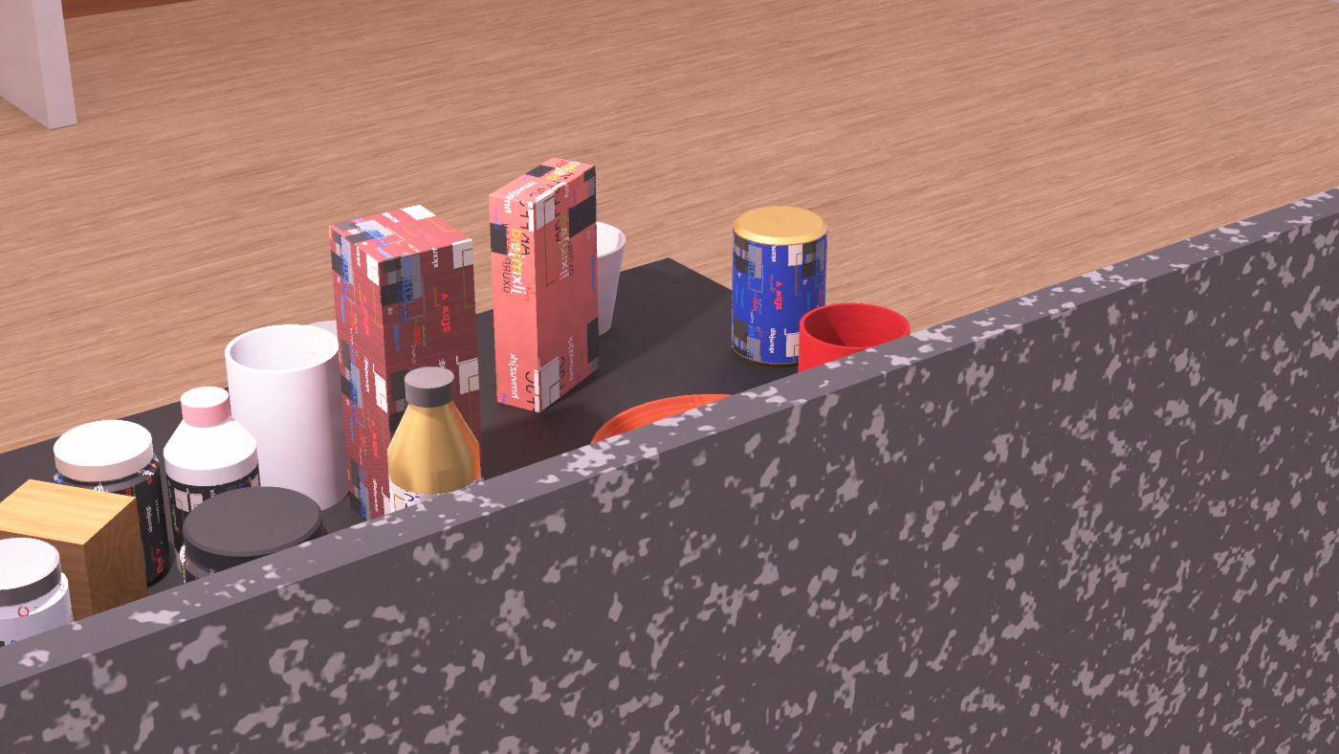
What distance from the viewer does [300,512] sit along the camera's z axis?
1280 millimetres

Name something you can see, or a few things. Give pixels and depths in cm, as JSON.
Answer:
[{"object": "box", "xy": [544, 282], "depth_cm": 157.2}]

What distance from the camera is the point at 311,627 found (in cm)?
67.2

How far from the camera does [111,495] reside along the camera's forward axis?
4.367ft

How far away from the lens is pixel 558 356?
161.4 centimetres

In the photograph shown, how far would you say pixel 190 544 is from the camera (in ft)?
4.110

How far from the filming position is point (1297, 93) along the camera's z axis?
4.392 metres

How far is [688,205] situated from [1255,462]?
289.4cm

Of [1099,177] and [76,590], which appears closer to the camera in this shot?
[76,590]

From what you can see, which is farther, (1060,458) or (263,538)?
(263,538)

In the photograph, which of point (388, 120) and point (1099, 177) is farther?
point (388, 120)

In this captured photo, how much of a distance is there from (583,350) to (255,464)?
34.4cm

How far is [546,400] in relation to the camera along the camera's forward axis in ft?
5.290

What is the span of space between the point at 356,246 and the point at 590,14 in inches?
142.99

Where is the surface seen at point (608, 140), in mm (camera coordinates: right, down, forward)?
(-118, -462, 4144)

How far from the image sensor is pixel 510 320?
62.41 inches

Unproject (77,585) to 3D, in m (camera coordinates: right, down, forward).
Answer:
(-0.360, 0.126, 1.292)

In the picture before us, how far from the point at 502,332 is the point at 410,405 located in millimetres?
303
